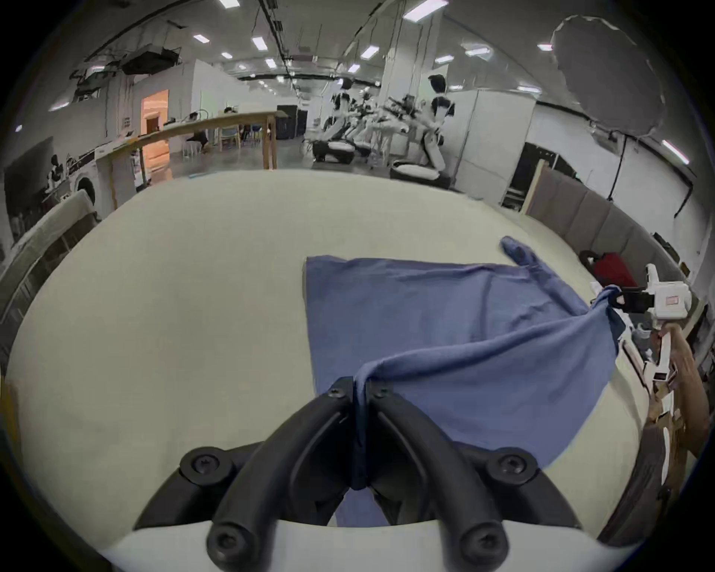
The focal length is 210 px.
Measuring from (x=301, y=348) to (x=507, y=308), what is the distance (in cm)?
28.6

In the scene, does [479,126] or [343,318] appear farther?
[479,126]

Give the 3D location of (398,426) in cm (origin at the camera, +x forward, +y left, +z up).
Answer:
(7.6, -1.7, -6.0)

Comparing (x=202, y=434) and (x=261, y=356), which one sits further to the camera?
(x=261, y=356)

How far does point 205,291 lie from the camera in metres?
0.213

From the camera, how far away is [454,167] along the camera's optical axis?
283.4cm

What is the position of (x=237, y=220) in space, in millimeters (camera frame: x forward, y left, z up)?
(355, 234, 128)

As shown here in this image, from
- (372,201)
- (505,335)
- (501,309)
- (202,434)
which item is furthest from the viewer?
(372,201)

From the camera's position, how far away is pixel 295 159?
325.4cm

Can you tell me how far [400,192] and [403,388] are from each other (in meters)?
0.658

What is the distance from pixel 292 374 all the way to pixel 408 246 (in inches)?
11.11

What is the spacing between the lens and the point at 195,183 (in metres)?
0.562

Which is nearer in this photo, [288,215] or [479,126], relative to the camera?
[288,215]

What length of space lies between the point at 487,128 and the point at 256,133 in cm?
577.2

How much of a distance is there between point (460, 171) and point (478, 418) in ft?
11.644

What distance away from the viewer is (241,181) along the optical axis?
22.48 inches

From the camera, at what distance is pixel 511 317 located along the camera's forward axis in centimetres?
24.6

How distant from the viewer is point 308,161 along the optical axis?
3161mm

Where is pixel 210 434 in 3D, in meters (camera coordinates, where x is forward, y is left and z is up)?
(0.107, 0.110, -0.111)

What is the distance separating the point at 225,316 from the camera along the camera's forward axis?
193 mm

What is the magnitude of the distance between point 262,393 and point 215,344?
2.78 inches

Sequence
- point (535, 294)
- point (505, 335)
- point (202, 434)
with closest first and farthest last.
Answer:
1. point (202, 434)
2. point (505, 335)
3. point (535, 294)

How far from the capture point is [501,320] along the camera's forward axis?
0.240m
